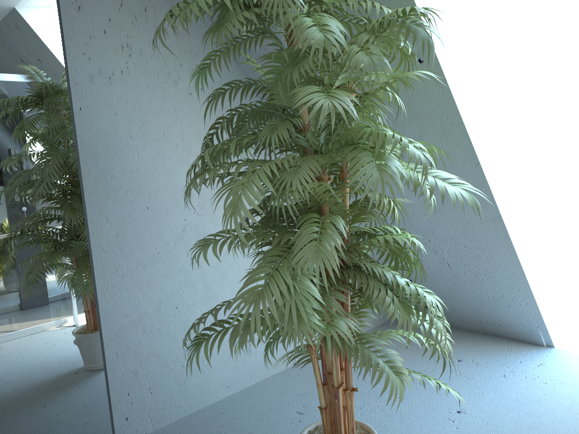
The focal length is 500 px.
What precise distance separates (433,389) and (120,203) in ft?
6.01

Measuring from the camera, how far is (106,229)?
7.36ft

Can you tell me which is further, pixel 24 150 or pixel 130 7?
pixel 130 7

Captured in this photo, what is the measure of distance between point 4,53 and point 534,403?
278cm

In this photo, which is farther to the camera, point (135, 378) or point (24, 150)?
point (135, 378)

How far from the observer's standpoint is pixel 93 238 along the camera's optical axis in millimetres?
2205

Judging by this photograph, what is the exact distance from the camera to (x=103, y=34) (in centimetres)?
221

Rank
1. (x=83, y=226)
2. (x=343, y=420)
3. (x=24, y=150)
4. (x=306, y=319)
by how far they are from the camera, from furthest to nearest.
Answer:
1. (x=83, y=226)
2. (x=24, y=150)
3. (x=343, y=420)
4. (x=306, y=319)

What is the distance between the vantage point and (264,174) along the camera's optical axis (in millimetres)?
1310

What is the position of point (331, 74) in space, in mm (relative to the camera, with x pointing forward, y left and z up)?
(1475, -122, 420)

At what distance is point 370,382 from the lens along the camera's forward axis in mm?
2752

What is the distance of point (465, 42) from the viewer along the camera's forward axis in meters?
2.17

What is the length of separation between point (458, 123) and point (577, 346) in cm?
171

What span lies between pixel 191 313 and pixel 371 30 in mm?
1696

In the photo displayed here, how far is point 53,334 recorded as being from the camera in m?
2.12

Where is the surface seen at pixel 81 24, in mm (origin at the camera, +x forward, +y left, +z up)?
(2149, 891, 828)

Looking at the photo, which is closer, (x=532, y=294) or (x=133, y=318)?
(x=133, y=318)

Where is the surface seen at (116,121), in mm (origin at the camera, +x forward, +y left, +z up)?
(2265, 780, 433)

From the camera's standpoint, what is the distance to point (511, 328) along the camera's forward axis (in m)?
3.11

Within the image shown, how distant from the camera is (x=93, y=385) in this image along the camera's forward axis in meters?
2.24

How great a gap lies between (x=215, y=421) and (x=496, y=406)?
1360 mm

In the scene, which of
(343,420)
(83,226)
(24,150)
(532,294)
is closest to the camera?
(343,420)

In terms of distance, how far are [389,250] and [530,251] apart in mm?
1341
